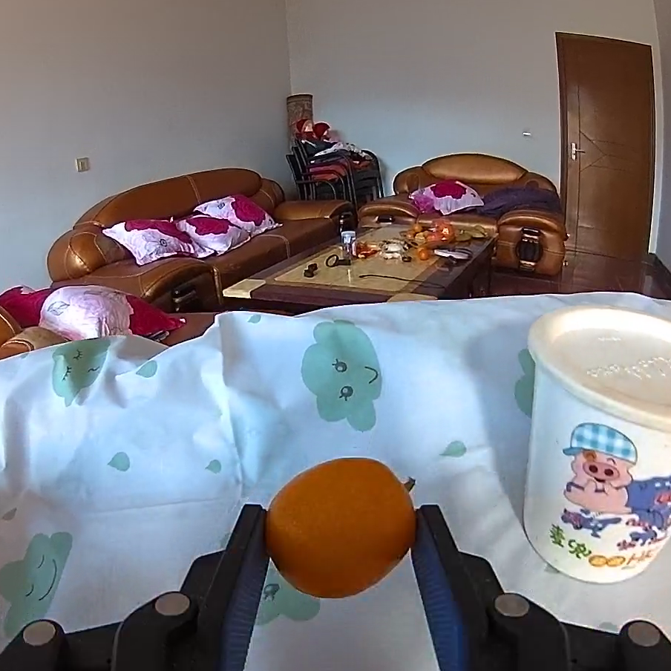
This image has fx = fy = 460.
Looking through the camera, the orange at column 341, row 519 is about 0.108 meters away.
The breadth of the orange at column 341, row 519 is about 0.038 meters.
